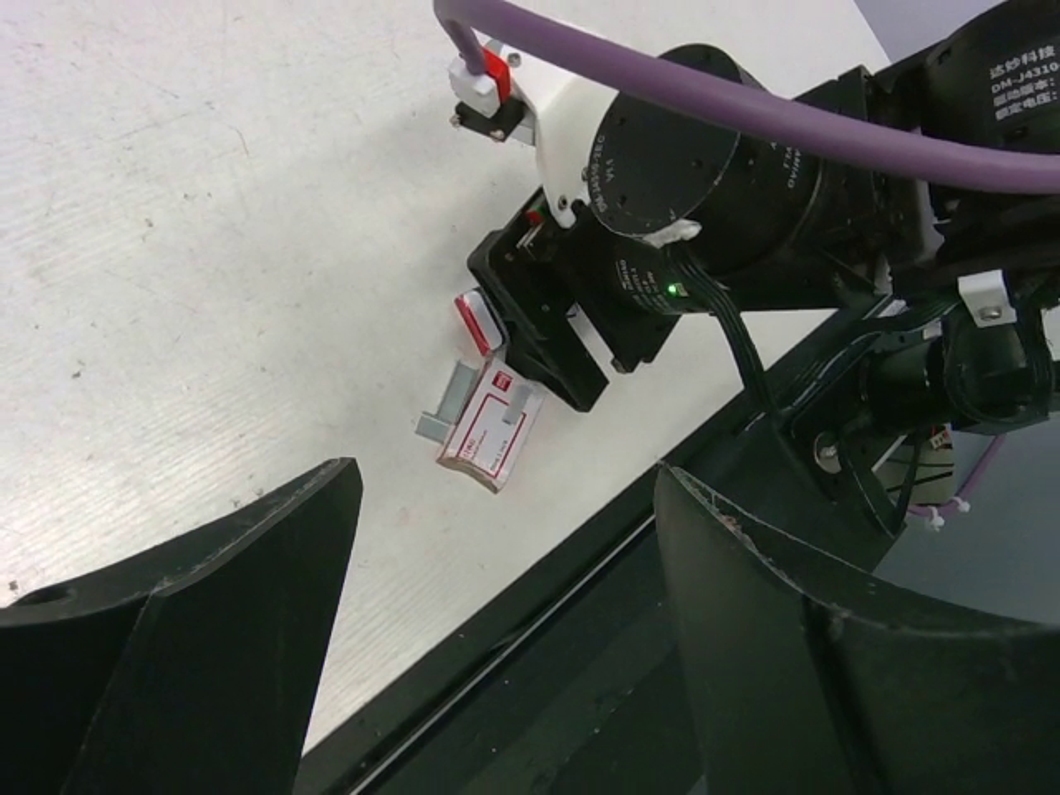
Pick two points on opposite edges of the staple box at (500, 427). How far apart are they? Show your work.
True span ≈ 3.9 cm
Edge pixels: (465, 409), (524, 439)
Apparent span = sqrt((524 - 465)^2 + (439 - 409)^2) = 66 px
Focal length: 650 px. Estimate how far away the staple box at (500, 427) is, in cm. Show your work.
Distance from the camera = focal length * true span / apparent span = 650 * 3.9 / 66 = 38.4 cm
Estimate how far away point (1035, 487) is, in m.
0.566
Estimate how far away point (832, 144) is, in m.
0.137
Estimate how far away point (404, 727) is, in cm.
33.7
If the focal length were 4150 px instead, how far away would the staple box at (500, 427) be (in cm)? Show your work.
Distance from the camera = focal length * true span / apparent span = 4150 * 3.9 / 66 = 245.2 cm
